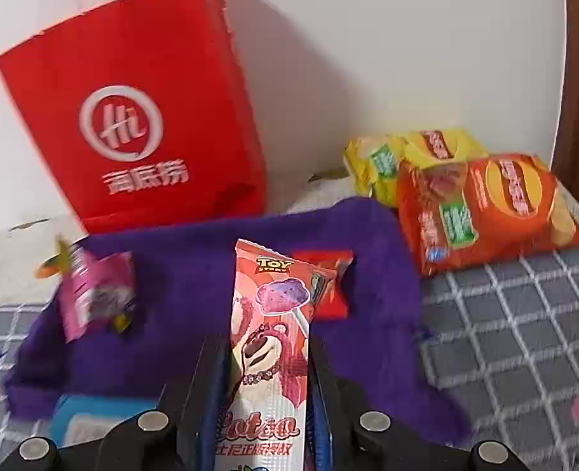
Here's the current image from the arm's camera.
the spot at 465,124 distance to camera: 49.5 centimeters
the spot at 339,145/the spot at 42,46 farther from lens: the spot at 339,145
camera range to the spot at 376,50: 43.2 centimeters
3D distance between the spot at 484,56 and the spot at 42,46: 51.3 centimeters
